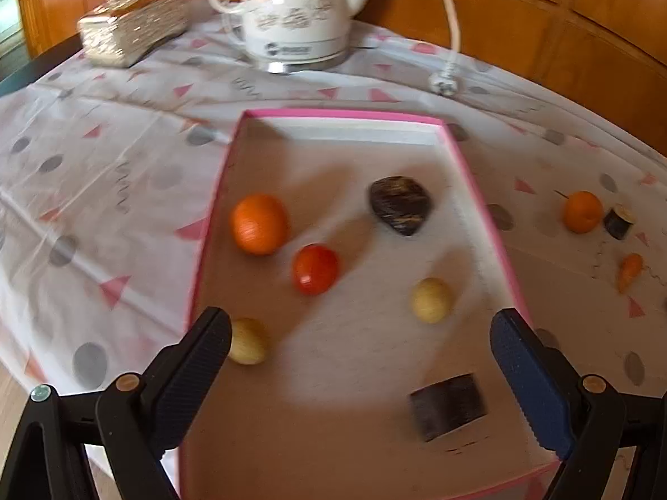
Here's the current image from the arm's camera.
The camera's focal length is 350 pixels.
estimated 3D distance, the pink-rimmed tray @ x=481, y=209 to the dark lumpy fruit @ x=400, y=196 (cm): 6.1
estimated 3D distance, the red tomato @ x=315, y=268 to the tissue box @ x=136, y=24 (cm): 48.5
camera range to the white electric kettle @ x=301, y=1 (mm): 348
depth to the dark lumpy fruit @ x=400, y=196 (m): 0.239
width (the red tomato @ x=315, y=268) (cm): 2.9
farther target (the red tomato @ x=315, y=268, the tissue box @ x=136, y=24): tissue box
